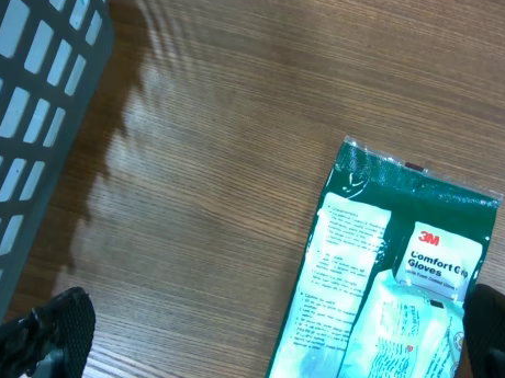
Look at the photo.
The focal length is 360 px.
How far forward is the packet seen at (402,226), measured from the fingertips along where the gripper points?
15.8 centimetres.
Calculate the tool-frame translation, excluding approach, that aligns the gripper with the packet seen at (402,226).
9.3 centimetres to the right; 7.8 centimetres down.
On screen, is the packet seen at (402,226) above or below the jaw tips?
Above.
